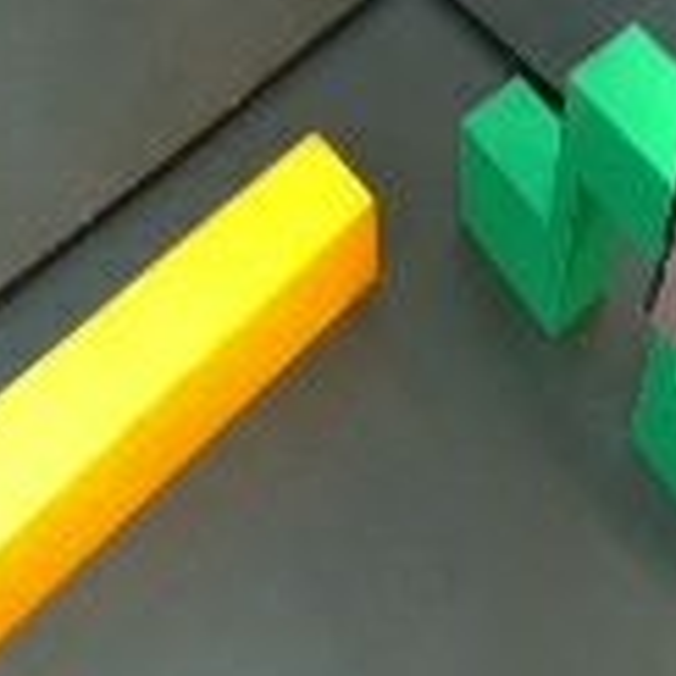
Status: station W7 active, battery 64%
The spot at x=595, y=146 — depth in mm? about 264 mm
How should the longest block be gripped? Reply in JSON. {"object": "yellow block", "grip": "across its narrow width", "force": "gentle"}
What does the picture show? A long yellow block lies on a dark grey surface, with green blocks to its right.
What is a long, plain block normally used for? It is normally used for building or stacking.
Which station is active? Station W7
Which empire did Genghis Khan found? The Mongol Empire
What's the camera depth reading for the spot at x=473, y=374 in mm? about 336 mm
